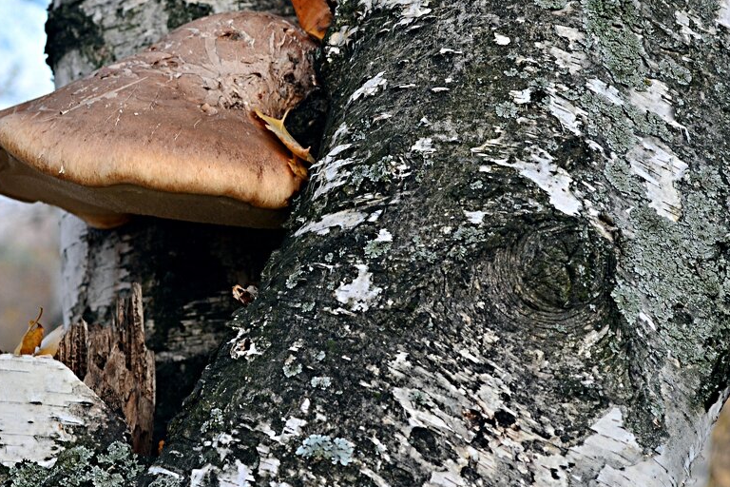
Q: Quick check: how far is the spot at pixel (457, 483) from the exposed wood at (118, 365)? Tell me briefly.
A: Best guess: 7.6 in.
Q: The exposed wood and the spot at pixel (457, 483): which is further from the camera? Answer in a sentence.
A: The exposed wood is further away.
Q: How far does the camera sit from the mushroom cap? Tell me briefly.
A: Roughly 22.7 in.
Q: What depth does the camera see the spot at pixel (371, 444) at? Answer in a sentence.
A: It's roughly 17.9 in from the lens.
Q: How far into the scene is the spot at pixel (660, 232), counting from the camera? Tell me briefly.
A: Maybe 19.3 in.
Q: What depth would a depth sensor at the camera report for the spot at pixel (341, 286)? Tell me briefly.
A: 19.2 in or so.
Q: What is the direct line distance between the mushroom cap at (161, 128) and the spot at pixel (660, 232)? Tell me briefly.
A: 8.9 in or so.
